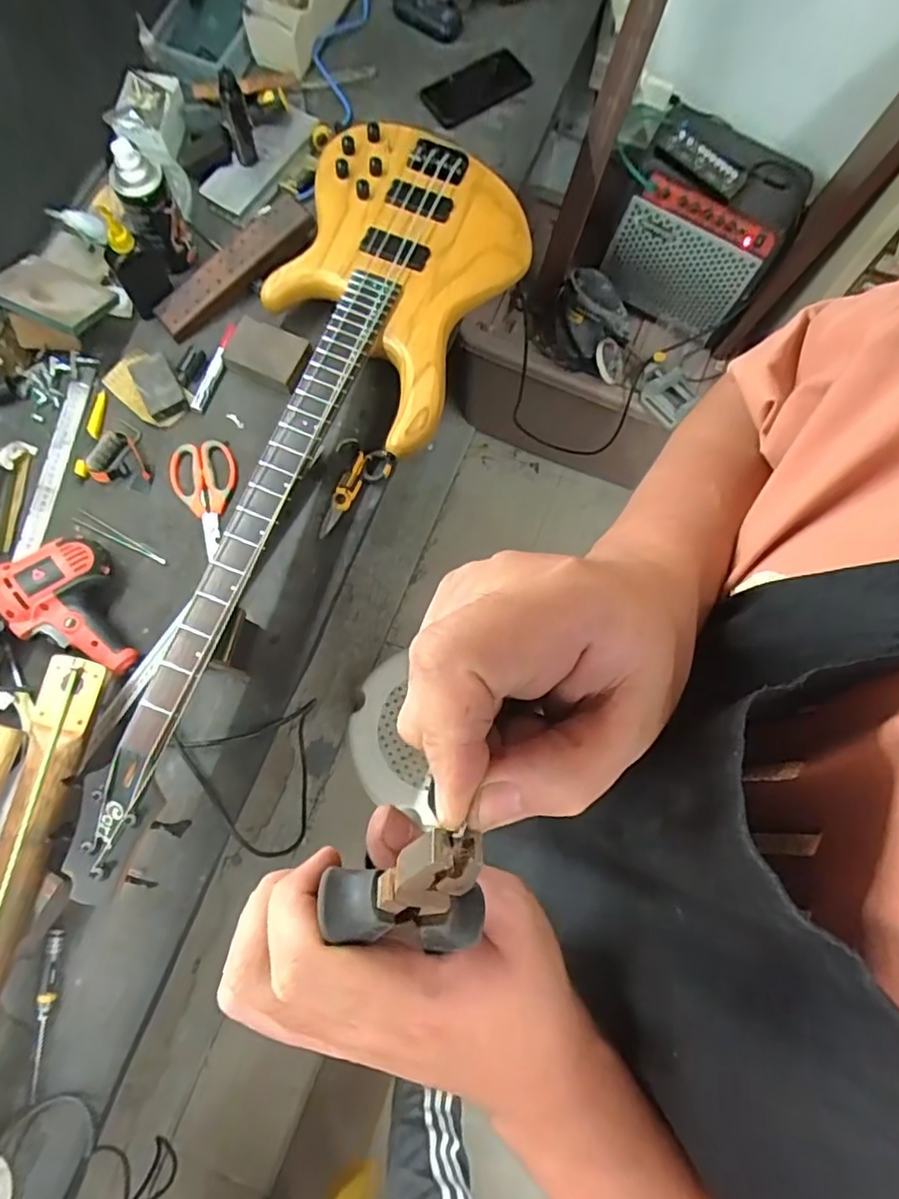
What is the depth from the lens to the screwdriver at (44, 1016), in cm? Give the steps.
Opposite edges: (59, 926), (30, 1104)
Actual span across the view ≈ 19.6 cm
Span in pixels = √((59 − 30)² + (1104 − 926)²) = 180 px
Focal length ≈ 600 px
Depth = focal length × actual span / span in pixels = 600 × 19.6 / 180 = 65.3 cm
